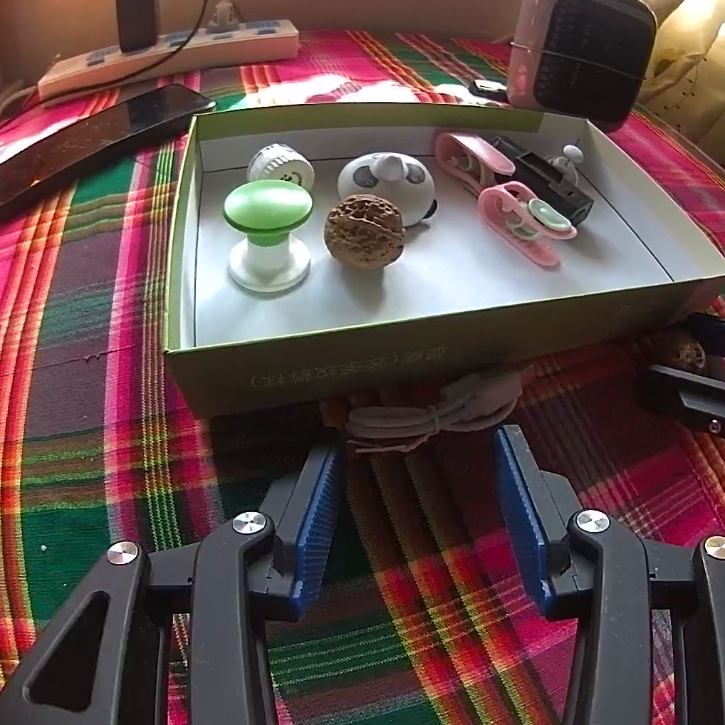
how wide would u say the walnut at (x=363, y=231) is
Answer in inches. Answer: 1.2 inches
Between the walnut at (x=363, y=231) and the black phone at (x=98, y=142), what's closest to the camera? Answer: the walnut
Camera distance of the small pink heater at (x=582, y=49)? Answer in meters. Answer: 0.272 meters
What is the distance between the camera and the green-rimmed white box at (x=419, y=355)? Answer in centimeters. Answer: 13.3 centimeters
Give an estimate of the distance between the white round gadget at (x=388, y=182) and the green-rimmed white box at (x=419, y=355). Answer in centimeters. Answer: 9.3 centimeters
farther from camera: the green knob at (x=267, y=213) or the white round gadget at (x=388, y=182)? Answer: the white round gadget
